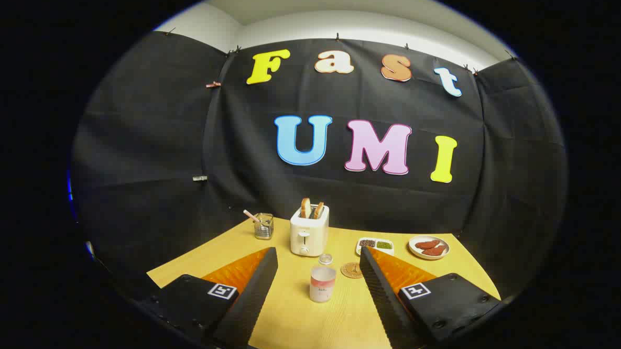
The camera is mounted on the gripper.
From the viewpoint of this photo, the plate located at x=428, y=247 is 21in away.
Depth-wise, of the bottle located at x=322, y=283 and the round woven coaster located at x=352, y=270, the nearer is the bottle.
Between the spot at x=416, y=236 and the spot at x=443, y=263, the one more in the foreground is the spot at x=443, y=263.
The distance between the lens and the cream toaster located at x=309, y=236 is 21in.
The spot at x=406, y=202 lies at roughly 33in from the camera.
